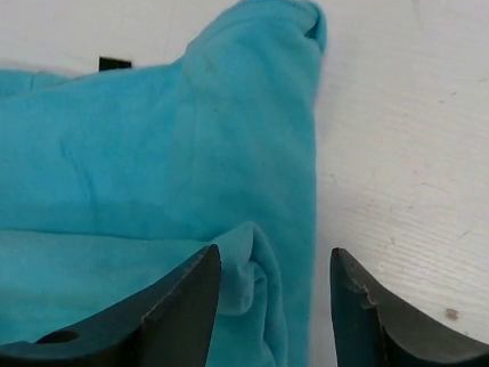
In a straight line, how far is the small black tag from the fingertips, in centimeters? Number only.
16
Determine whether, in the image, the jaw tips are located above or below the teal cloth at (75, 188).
below
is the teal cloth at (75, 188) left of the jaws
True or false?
true
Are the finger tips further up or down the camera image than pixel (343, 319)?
up
